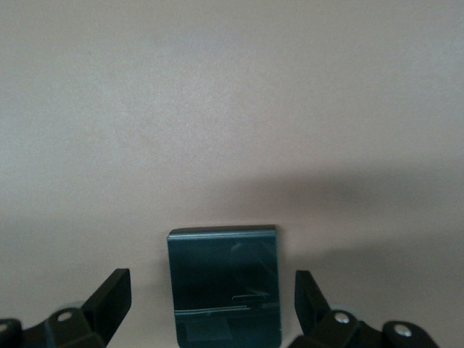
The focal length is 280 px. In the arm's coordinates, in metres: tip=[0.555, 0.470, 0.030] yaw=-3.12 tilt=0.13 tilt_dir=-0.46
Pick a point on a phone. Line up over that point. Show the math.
Phone: pixel (225, 286)
Spot straight below the gripper: (219, 266)
Gap right in the picture: about 0.004 m
Gap up in the picture: about -0.013 m
Picture right, in the arm's axes = (cos(yaw), sin(yaw)) = (cos(-3.12), sin(-3.12)) = (-1.000, -0.022)
Picture up, in the arm's axes = (-sin(yaw), cos(yaw)) = (0.022, -1.000)
Move = gap right * picture right + gap up * picture up = 0.004 * (-1.000, -0.022) + (-0.013) * (0.022, -1.000) = (-0.004, 0.013) m
New position = tip + move = (0.555, 0.470) + (-0.004, 0.013) = (0.551, 0.483) m
Distance to move = sqrt((-0.004)^2 + 0.013^2) = 0.014 m
Lined up already (within 0.02 m)? 0.014 < 0.02, so yes
